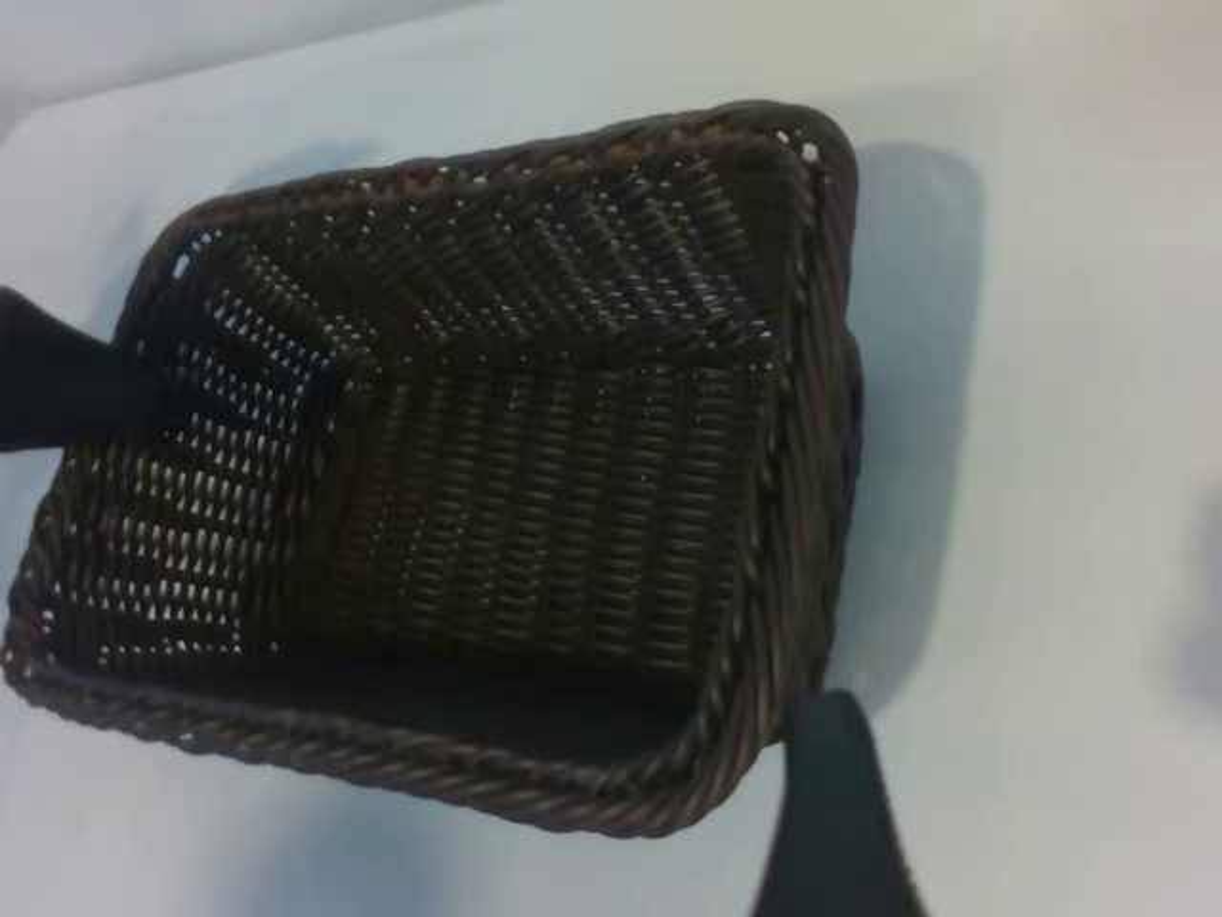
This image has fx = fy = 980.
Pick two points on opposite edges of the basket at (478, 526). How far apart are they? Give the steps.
True span ≈ 19.2 cm
Edge pixels: (394, 788), (490, 153)
Apparent span = √((490 - 394)² + (788 - 153)²) = 642 px
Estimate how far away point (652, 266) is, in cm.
33.0
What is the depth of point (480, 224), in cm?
33.0
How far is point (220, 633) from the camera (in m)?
0.380
